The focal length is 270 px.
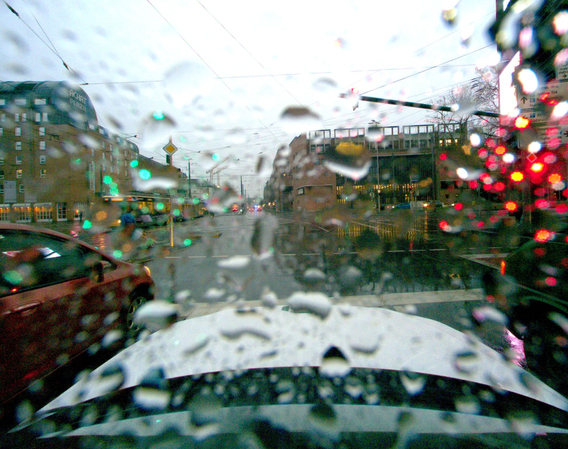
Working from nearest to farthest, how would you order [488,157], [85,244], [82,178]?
[85,244], [488,157], [82,178]

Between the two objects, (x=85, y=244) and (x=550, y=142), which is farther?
(x=550, y=142)

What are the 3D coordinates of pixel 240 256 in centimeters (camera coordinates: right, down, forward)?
(-126, 91, 819)

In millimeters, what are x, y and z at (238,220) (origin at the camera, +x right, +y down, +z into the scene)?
(-9534, -942, 58384)

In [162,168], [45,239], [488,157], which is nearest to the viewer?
[45,239]

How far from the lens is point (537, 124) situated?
11241mm

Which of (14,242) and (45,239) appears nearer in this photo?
(14,242)

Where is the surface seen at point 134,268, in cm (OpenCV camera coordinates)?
(-176, 50, 335)

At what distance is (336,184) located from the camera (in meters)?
65.4

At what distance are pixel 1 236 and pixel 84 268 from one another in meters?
0.84

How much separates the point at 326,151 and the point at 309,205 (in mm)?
14100

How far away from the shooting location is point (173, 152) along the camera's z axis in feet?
36.1

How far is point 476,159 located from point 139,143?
15.5 m

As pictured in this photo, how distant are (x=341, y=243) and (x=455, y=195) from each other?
64.7 m

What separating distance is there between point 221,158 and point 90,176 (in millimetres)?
63754

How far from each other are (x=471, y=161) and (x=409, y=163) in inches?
2059

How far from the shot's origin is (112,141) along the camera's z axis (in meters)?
10.2

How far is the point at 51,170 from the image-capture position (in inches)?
2177

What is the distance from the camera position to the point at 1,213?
212cm

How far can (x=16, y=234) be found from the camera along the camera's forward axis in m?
2.28

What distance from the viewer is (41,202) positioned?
5590 centimetres

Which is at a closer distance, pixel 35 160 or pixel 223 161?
pixel 223 161

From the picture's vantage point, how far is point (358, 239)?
42.4m
